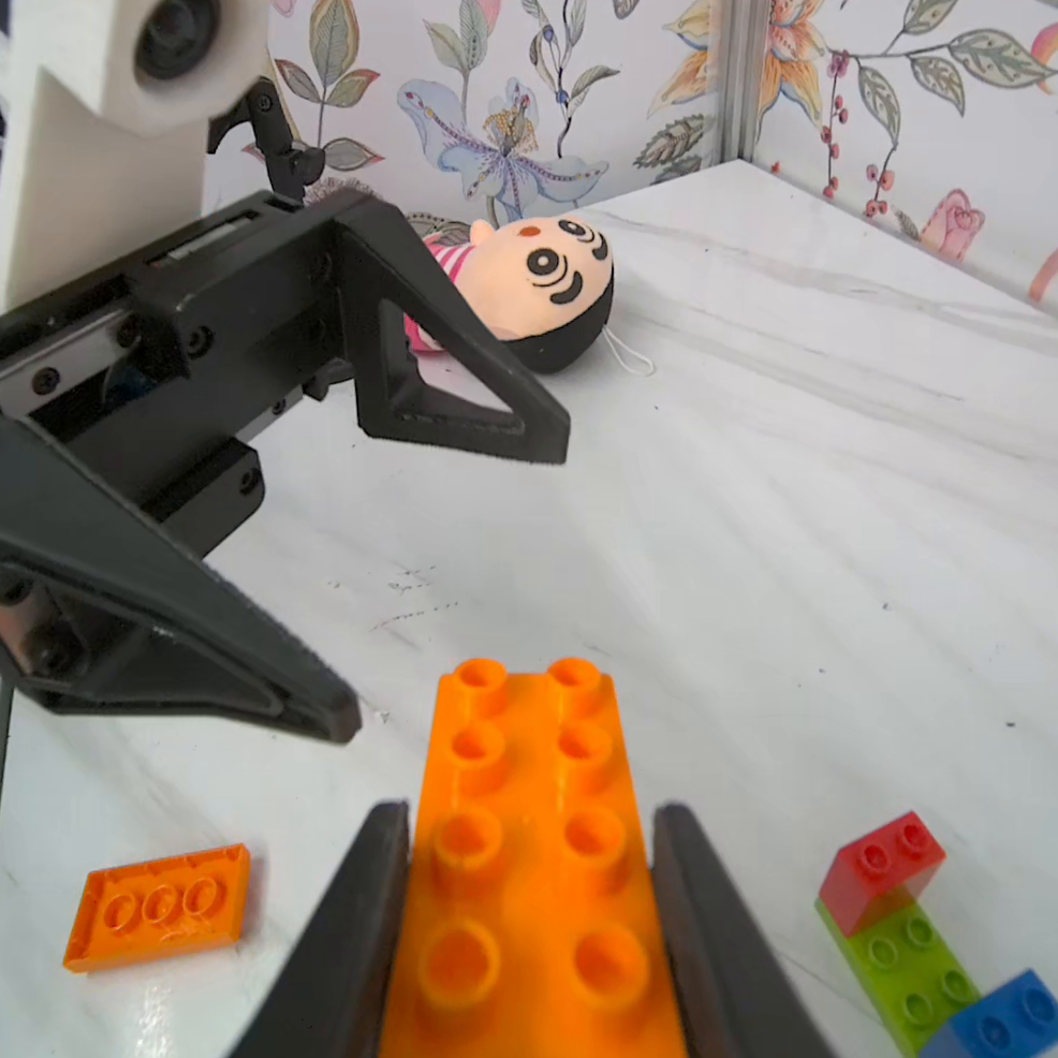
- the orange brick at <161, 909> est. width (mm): 37
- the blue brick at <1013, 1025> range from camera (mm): 203
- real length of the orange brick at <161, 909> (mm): 69
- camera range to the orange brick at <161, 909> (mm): 286
